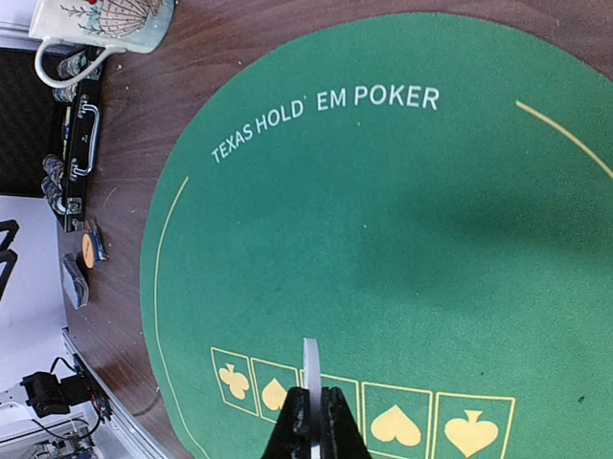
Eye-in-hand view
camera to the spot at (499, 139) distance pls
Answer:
Around 127 mm
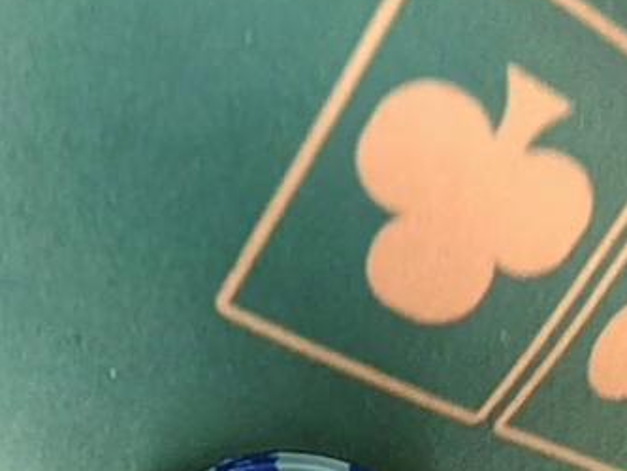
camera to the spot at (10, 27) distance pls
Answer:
Around 66 mm
